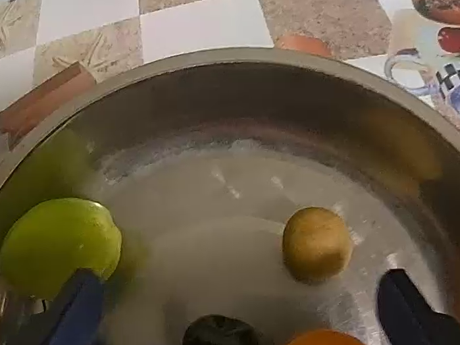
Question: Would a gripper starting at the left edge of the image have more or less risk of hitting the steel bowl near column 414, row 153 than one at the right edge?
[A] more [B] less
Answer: [B]

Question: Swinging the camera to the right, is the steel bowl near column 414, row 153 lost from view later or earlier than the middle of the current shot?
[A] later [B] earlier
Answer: [A]

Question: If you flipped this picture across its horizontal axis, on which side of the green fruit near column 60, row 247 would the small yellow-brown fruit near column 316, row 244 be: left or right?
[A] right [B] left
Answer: [A]

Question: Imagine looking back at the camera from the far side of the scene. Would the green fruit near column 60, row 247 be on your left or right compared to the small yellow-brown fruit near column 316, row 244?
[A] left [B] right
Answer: [B]

